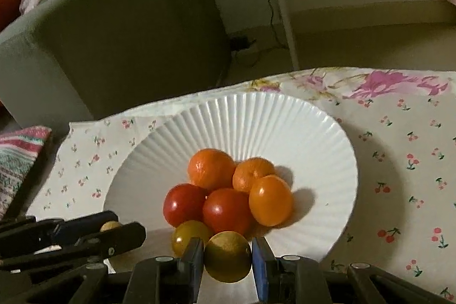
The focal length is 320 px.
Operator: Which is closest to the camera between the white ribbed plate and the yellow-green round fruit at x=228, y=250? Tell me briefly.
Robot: The yellow-green round fruit is the nearer one.
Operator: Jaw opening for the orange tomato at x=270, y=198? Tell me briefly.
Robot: That'd be about 31 millimetres.
